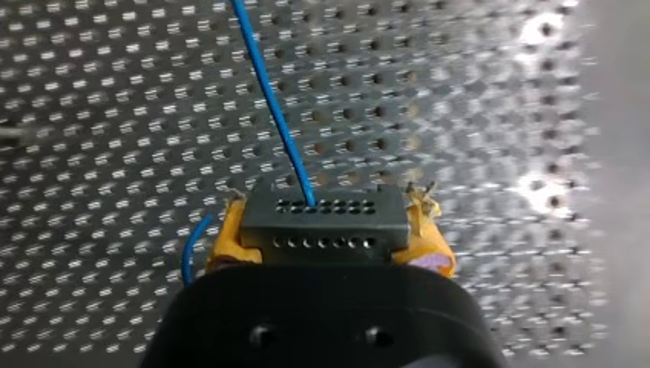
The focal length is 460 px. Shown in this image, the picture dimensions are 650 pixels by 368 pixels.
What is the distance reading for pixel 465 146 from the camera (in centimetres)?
27.6

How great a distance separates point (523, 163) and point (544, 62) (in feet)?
0.195

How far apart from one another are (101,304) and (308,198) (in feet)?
0.827

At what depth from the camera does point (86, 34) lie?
0.975 feet

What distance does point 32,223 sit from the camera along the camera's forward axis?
316mm

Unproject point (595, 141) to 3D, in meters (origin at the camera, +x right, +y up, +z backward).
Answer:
(0.158, 0.028, -0.268)

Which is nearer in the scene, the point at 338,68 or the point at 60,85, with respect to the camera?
the point at 338,68

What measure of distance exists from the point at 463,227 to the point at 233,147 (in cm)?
15.2

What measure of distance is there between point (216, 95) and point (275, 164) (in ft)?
0.187

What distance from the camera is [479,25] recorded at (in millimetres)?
269

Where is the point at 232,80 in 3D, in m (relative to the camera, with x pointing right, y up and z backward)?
(-0.057, 0.069, -0.289)

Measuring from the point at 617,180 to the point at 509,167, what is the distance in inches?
2.39

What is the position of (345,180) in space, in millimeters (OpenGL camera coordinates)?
(14, 6, -286)

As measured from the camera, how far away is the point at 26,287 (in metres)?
0.321

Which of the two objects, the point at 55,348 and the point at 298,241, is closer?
the point at 298,241

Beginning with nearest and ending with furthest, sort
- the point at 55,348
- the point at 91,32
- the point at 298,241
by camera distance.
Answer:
the point at 298,241 < the point at 91,32 < the point at 55,348

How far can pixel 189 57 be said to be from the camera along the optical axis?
291mm

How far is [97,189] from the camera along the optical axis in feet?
1.006

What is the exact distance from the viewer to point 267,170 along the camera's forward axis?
292mm

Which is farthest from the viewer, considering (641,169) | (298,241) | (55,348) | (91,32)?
(55,348)

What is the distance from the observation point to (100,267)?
312mm

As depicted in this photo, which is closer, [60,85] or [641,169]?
[641,169]

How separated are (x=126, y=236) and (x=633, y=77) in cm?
32.7
